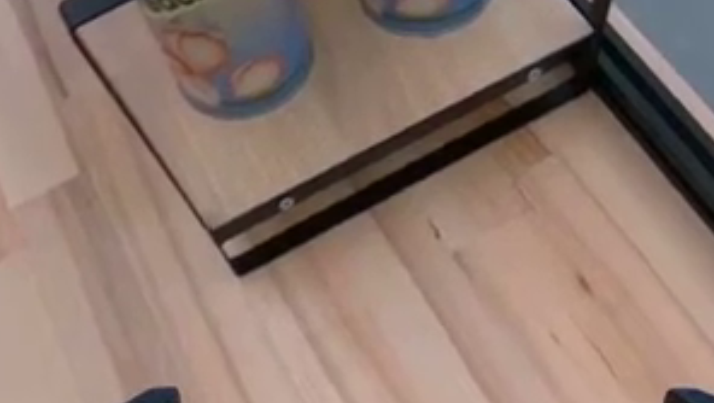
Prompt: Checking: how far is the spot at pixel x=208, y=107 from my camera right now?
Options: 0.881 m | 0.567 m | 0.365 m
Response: 0.365 m

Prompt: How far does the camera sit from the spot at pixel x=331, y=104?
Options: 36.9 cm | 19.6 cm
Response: 36.9 cm

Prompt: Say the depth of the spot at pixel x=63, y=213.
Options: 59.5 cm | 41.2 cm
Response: 41.2 cm

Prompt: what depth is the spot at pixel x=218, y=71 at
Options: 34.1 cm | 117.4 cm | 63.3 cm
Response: 34.1 cm

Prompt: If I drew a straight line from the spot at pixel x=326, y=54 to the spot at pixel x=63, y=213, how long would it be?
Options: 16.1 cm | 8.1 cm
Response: 16.1 cm

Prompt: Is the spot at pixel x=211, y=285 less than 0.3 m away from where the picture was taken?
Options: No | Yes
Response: No

